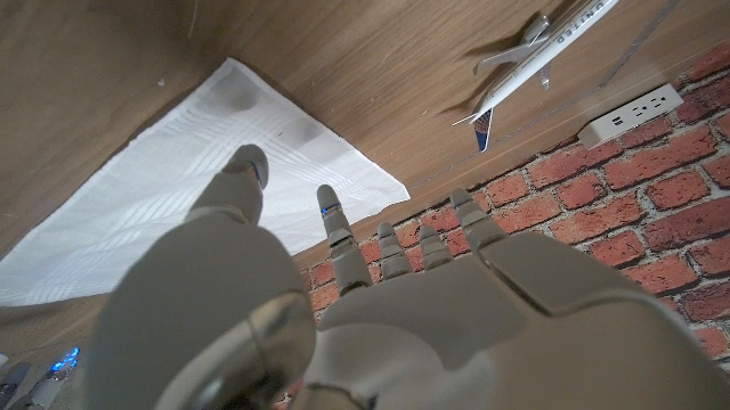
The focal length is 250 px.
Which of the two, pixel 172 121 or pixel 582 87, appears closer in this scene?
pixel 172 121

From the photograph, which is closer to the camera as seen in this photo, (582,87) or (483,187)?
(582,87)

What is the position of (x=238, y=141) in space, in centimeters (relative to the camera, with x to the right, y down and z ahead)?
(-8.8, -4.7, 18.7)

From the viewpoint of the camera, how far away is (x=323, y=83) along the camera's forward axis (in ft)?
0.56

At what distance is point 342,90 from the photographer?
0.18 metres

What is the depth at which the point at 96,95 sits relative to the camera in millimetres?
123

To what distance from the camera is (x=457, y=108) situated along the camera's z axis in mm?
268

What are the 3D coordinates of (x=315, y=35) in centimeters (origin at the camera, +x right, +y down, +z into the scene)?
(-2.3, -8.7, 13.7)

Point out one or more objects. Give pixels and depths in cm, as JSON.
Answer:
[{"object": "handkerchief", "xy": [171, 195], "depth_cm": 21.4}]

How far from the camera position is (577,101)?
0.40 m

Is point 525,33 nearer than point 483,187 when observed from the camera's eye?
Yes

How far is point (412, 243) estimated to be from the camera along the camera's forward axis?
73.1 centimetres

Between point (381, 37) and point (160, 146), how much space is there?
0.15 metres

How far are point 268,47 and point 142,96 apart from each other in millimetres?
69

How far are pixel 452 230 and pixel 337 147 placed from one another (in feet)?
1.77

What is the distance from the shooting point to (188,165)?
0.19 meters

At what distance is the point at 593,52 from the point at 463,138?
148mm

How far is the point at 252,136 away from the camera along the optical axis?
18.8 centimetres
